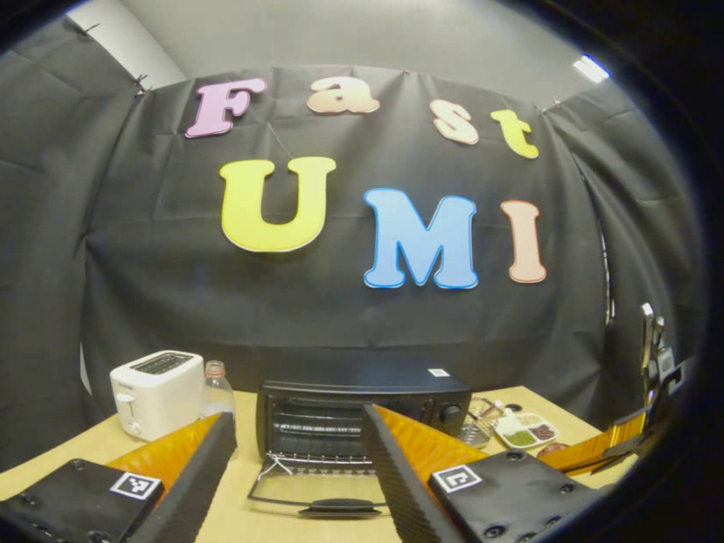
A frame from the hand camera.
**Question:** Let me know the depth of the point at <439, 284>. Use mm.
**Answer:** 804

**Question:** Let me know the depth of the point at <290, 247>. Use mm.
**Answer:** 736

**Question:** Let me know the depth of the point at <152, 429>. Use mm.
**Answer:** 325

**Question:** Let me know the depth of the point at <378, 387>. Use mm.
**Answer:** 403

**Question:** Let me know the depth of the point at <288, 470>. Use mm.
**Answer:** 351

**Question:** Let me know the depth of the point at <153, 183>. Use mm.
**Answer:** 688

